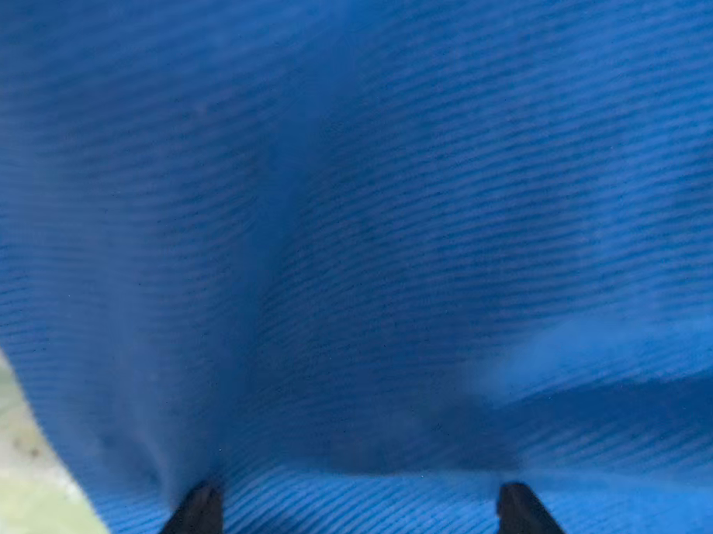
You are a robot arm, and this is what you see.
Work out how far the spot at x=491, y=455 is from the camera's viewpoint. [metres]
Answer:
About 0.093 meters.
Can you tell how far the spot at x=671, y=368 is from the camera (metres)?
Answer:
Depth: 0.087 meters.
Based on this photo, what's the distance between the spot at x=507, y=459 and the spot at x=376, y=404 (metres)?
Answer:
~0.025 meters
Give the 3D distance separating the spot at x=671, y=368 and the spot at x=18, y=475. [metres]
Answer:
My estimate is 0.124 meters.
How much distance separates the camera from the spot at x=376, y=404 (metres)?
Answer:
Its depth is about 0.090 meters.
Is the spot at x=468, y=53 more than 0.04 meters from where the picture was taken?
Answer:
Yes.
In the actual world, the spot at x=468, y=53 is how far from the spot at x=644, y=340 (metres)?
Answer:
approx 0.052 meters
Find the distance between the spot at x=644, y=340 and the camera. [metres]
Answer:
Looks like 0.084 meters.
